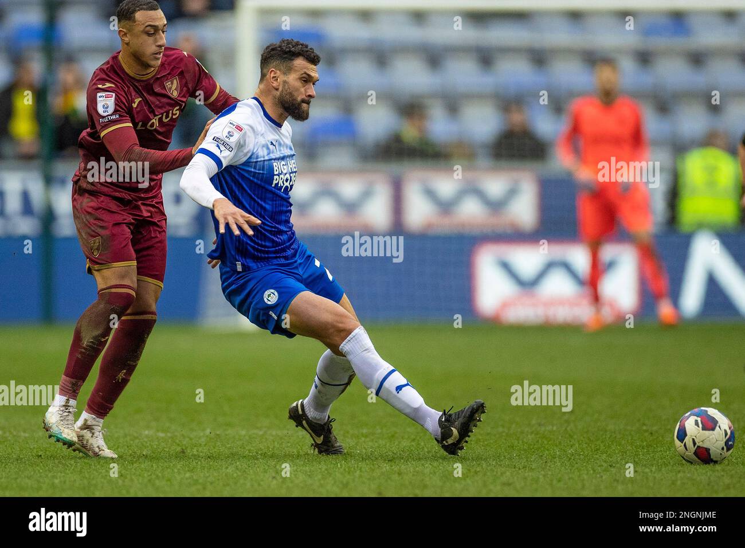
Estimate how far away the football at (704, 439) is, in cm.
533.6
